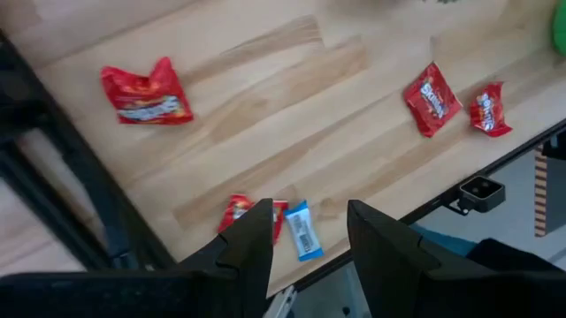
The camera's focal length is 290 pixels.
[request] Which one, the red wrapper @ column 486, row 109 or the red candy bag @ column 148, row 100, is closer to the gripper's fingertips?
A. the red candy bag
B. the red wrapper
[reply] A
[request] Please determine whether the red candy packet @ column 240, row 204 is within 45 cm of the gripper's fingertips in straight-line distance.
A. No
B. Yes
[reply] B
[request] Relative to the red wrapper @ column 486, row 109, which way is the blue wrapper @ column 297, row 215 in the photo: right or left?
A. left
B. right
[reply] A
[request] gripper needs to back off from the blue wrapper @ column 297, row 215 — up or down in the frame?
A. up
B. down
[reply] A
